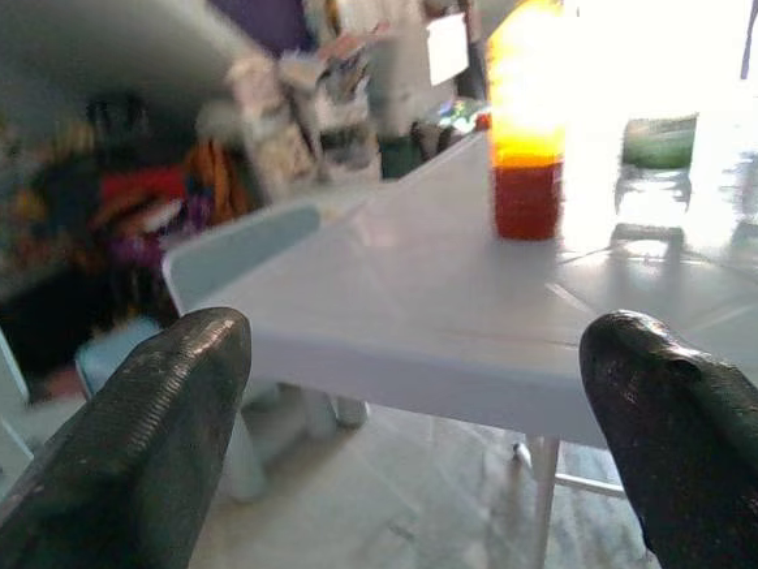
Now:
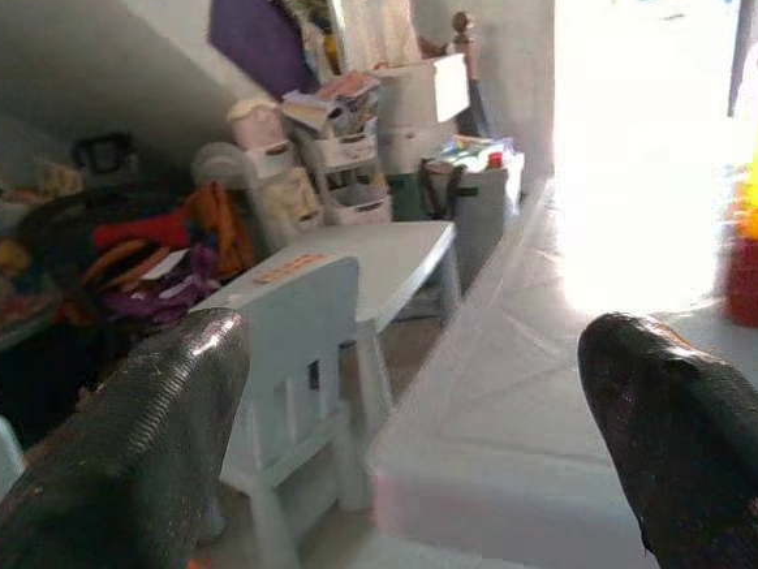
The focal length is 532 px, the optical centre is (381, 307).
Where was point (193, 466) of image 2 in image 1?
on the gripper
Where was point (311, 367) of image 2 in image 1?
hidden
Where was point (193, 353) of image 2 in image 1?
on the gripper
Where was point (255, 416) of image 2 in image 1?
hidden
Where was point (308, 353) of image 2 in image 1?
hidden
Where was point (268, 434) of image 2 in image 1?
hidden
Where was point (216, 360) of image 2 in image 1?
on the gripper
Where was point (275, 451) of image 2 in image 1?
hidden
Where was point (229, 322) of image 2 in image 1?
on the gripper
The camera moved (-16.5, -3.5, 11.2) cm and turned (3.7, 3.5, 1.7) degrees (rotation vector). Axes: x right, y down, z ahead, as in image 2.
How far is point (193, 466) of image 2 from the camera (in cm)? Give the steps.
In image 1: it moves with the camera, so can't triangulate
Estimated depth ≈ 7.3 cm
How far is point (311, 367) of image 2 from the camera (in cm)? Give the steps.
In image 1: hidden, so can't triangulate
Estimated depth ≈ 101.8 cm
